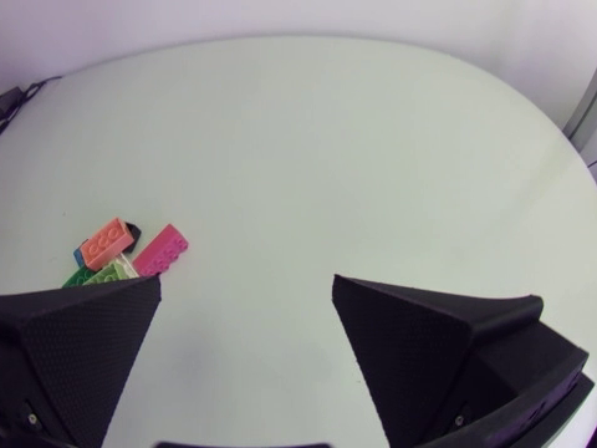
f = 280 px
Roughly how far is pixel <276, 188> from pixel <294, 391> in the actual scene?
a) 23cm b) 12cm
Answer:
a) 23cm
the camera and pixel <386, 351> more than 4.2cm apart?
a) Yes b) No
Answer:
a) Yes
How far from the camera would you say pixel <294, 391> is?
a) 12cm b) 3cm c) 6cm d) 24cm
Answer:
d) 24cm
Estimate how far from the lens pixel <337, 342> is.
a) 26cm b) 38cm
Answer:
a) 26cm
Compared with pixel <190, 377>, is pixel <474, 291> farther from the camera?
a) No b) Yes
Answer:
b) Yes
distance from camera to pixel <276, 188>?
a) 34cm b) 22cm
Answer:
a) 34cm
